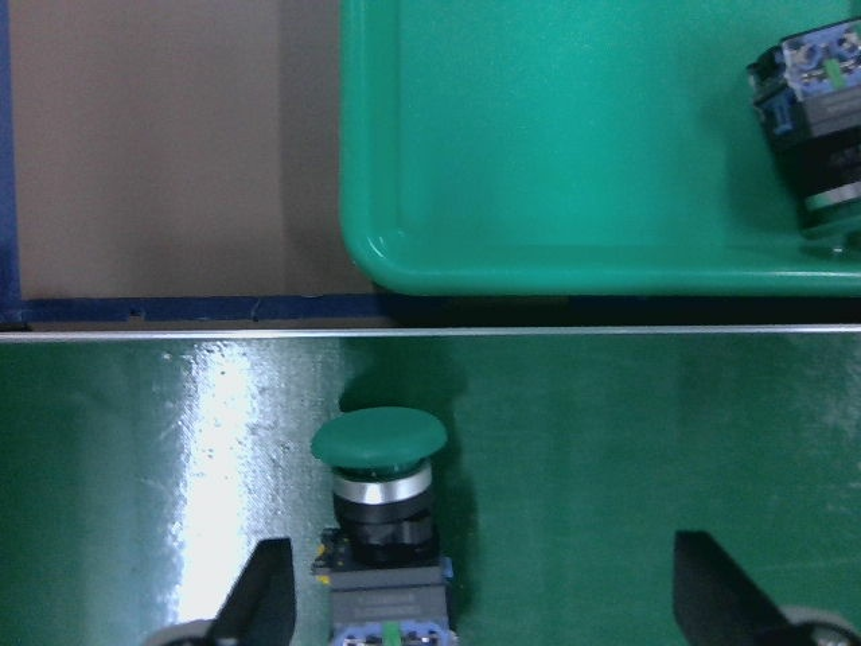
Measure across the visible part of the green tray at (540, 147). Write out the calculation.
True size ≈ 17.6 cm
Edge pixels: (342, 147), (766, 147)
Size in the image = 766 − 342 = 424 px
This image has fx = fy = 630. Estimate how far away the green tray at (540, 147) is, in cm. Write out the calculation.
Depth = focal length × true size ÷ size in the image = 630 × 17.6 ÷ 424 = 26.2 cm
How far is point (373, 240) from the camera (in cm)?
23.9
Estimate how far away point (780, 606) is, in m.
0.204
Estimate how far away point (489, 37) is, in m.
0.257
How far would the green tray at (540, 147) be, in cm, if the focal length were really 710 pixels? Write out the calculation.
Depth = focal length × true size ÷ size in the image = 710 × 17.6 ÷ 424 = 29.5 cm
